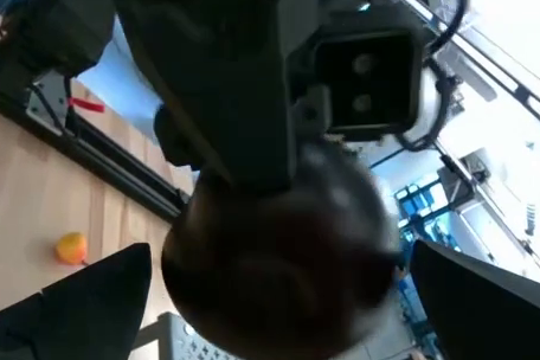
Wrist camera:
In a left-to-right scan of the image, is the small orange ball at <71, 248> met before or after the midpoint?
before
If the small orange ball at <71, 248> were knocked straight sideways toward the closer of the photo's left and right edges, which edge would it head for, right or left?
left
